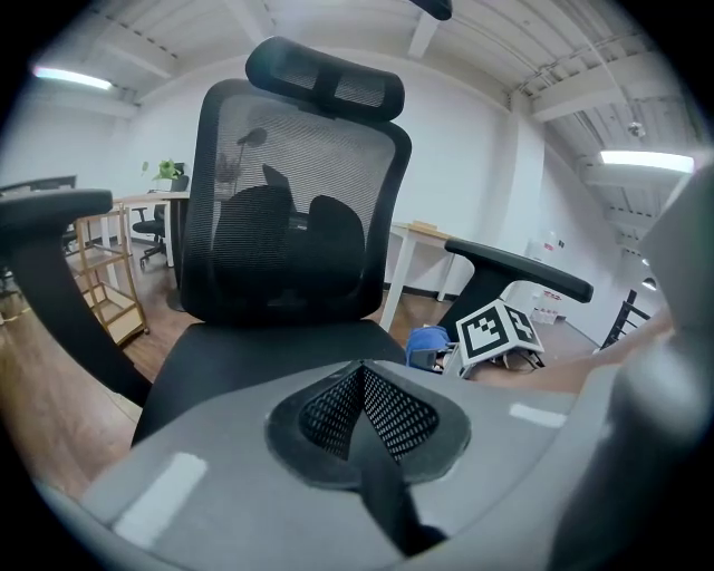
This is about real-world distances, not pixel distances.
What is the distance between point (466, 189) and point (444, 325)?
1.917m

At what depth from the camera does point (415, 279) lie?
6.189ft

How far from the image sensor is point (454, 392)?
0.057m

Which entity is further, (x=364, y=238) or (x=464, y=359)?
(x=364, y=238)

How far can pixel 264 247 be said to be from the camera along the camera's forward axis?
11.88 inches

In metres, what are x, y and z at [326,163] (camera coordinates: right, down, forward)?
(-0.066, -0.253, 0.317)

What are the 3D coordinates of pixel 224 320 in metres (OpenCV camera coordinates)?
(-0.293, 0.090, 0.312)

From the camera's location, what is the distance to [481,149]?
4.382 ft

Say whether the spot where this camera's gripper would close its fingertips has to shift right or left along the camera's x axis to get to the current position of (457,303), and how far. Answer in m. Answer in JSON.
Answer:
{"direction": "right", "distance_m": 0.180}

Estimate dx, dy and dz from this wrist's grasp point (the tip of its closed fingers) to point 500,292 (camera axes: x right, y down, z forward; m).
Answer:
(0.224, -0.033, 0.113)

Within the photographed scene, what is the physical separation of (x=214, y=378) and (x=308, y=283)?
0.253 meters

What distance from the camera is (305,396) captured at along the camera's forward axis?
62 millimetres

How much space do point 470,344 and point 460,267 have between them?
203.4 centimetres

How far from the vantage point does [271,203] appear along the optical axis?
0.948 feet

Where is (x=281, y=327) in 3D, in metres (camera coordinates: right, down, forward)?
(-0.177, 0.111, 0.370)

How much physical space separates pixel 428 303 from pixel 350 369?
1.903 metres

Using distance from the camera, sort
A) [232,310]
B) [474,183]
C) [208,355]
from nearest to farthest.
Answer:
1. [208,355]
2. [232,310]
3. [474,183]

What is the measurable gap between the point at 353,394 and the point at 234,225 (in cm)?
33.2

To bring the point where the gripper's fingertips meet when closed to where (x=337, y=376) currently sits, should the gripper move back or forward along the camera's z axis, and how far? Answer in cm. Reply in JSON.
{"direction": "back", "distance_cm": 2.4}

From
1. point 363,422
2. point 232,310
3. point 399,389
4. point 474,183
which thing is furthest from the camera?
point 474,183

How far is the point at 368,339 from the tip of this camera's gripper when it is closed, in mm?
296

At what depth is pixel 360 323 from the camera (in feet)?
1.475

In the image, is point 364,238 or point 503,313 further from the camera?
point 364,238

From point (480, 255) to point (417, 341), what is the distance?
185 mm

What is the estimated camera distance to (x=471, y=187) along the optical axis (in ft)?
4.931

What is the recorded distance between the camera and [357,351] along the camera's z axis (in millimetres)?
346
